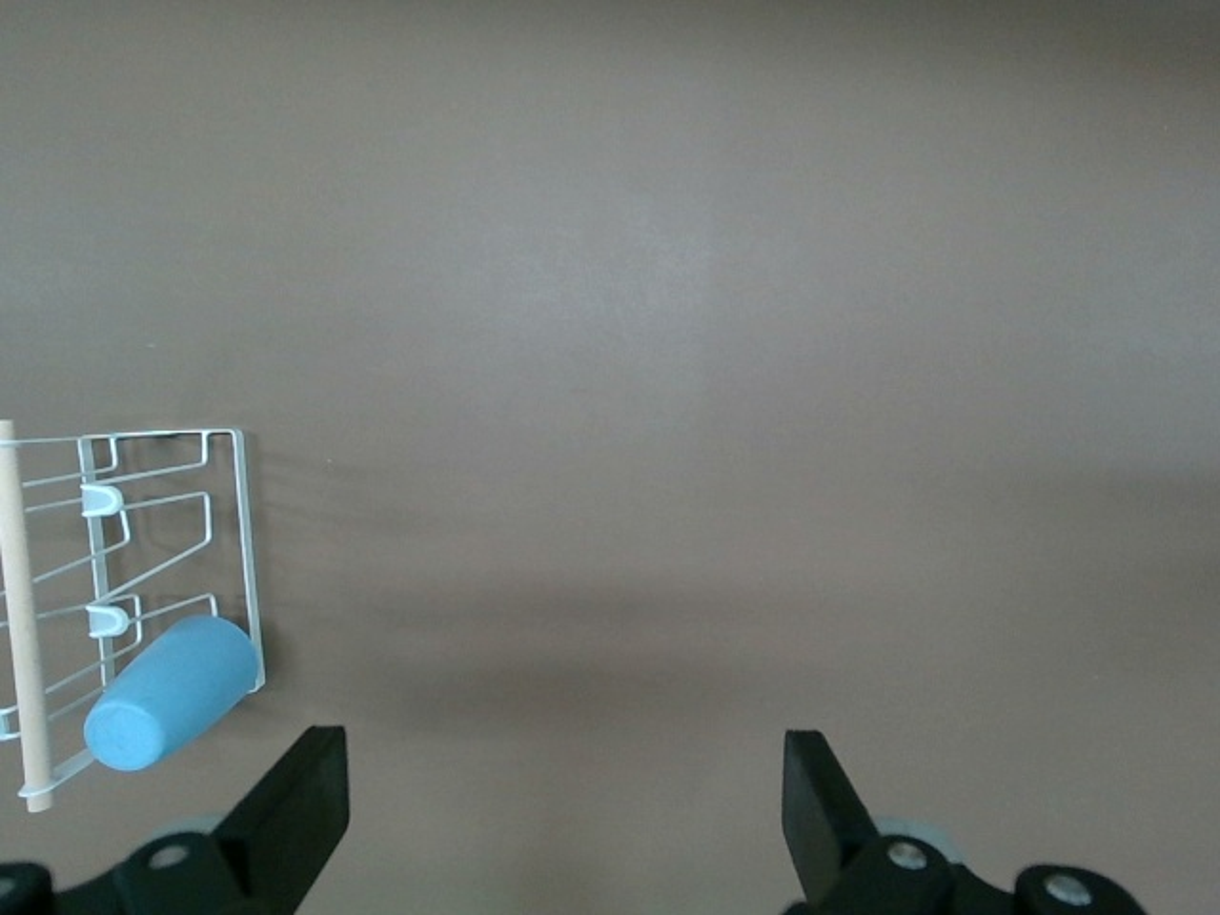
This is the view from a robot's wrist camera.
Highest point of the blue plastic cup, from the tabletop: 156 millimeters.
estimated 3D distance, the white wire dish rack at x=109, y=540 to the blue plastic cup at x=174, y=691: 193 millimeters.
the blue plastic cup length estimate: 137 millimeters.
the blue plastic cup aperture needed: 74 millimeters.
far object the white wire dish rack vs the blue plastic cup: The white wire dish rack.
